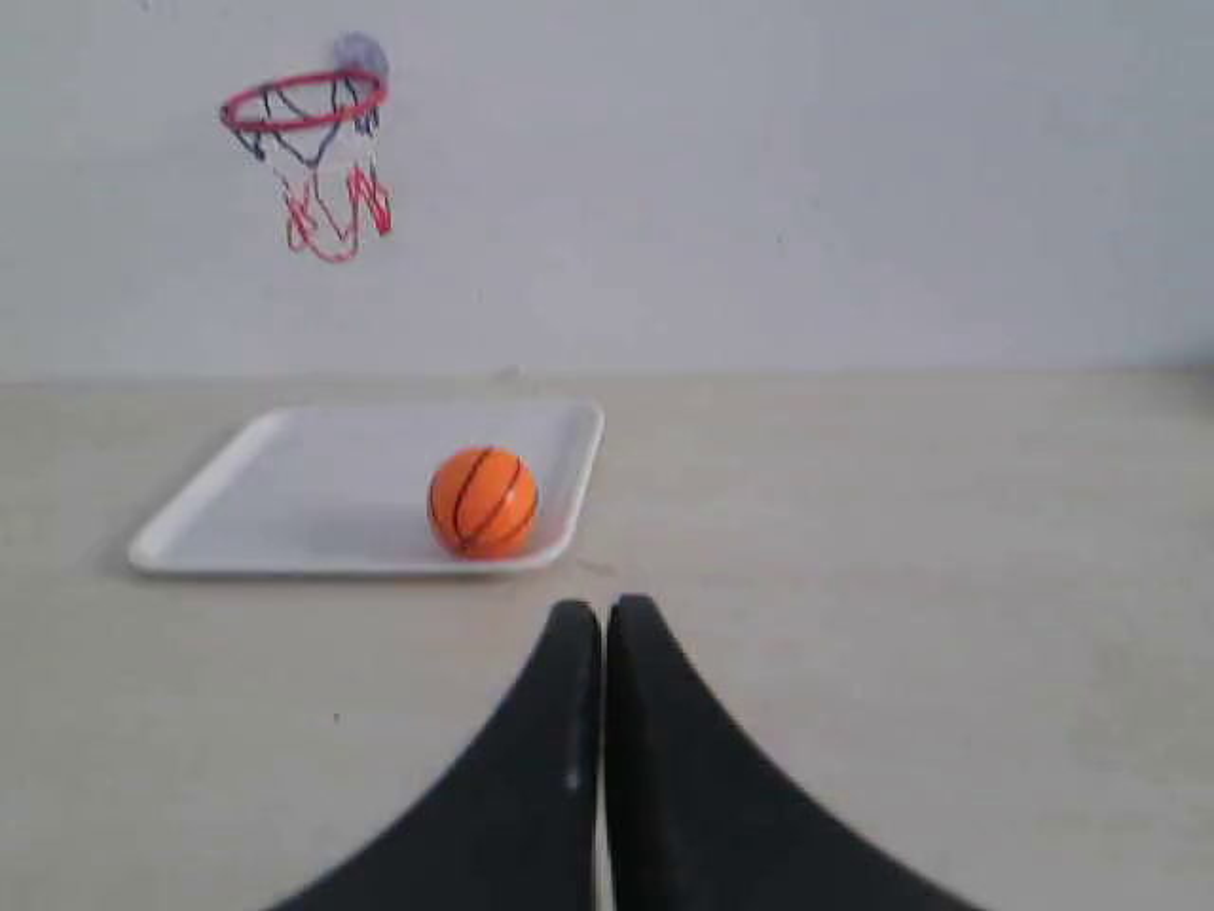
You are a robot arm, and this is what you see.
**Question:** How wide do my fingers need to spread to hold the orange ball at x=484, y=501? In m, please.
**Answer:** Maybe 0.058 m.

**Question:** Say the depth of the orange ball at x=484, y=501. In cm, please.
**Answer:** About 48.2 cm from the camera.

